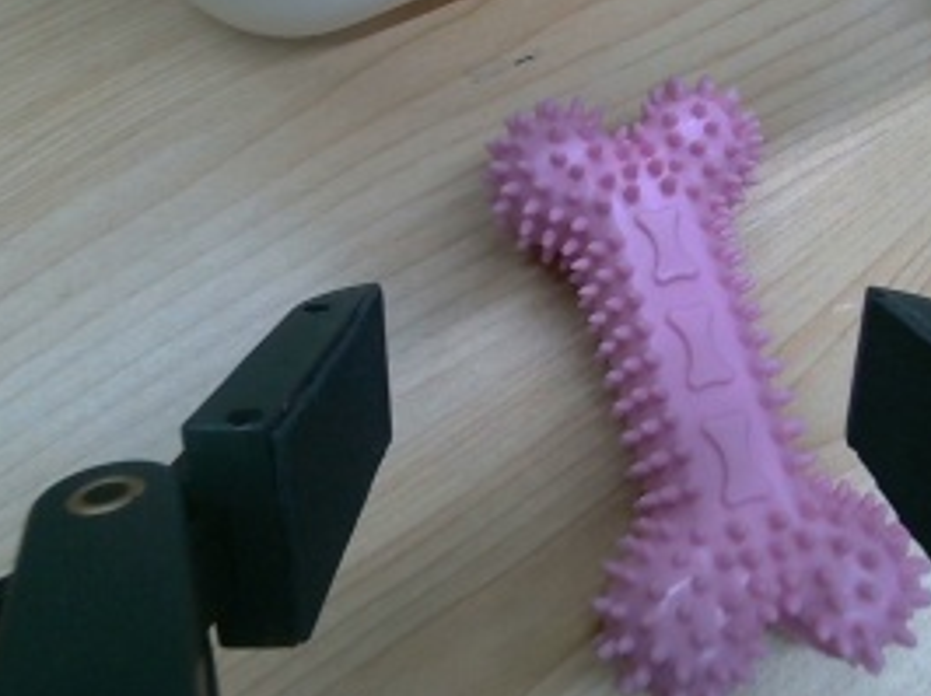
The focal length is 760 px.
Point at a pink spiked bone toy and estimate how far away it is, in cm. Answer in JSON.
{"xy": [764, 547], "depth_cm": 12.7}
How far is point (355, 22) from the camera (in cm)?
18.1
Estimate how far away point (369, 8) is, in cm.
17.7
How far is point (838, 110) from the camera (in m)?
0.189
